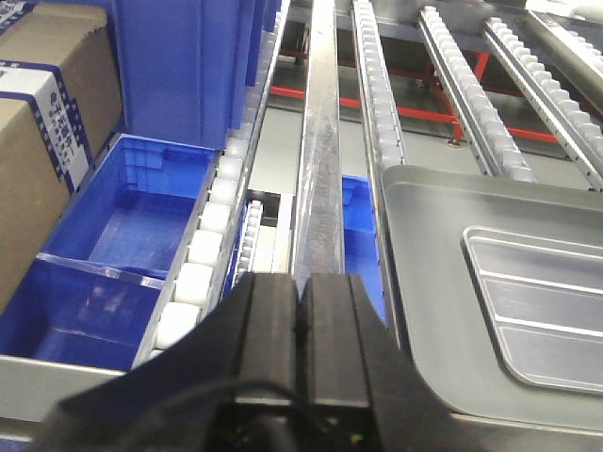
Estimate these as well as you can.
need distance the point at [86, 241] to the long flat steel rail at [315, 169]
~84.7 cm

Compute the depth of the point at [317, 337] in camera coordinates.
~8.9 cm

